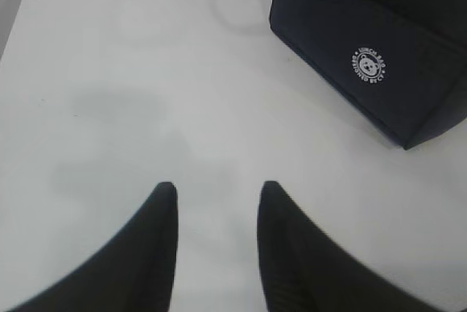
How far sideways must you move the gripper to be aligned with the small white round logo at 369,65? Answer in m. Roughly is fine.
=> right: 0.14
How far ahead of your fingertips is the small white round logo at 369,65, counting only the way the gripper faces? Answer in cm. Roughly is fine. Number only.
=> 24
